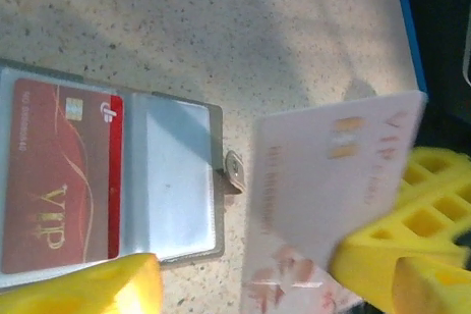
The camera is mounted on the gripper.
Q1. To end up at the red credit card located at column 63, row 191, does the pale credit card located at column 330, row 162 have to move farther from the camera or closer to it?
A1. farther

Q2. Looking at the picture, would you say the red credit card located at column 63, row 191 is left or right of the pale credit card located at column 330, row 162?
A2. left

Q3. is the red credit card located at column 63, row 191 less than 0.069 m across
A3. yes

